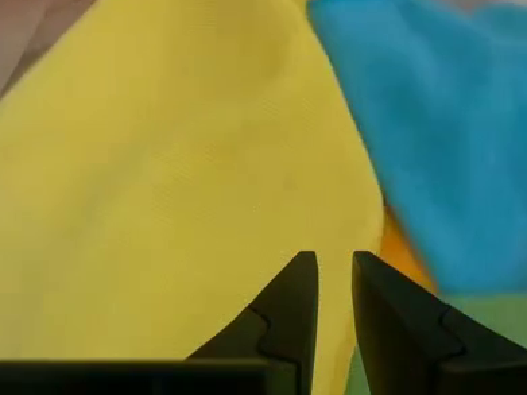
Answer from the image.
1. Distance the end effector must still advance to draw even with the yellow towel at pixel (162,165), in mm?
It's 87mm.
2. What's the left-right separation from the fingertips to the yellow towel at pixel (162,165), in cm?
It comes to 7.0cm left.
